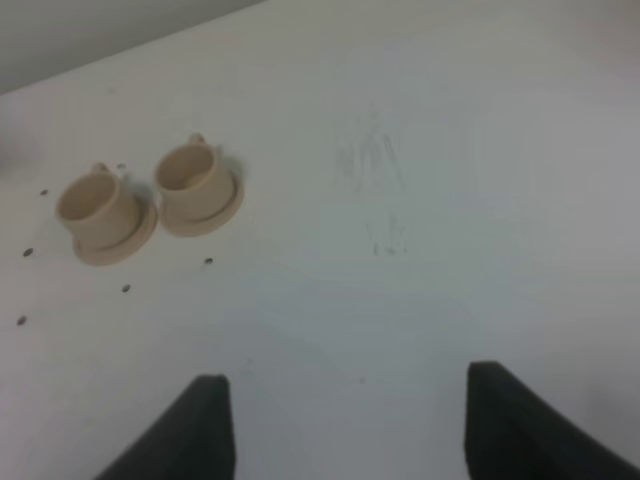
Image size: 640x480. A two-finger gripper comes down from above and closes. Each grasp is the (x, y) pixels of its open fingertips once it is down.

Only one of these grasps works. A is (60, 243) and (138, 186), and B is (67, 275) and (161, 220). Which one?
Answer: A

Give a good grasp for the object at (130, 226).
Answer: [[60, 243], [143, 190]]

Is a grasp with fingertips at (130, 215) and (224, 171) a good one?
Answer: No

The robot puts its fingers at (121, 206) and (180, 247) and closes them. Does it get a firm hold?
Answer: No

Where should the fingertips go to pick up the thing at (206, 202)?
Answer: [[154, 204], [237, 171]]

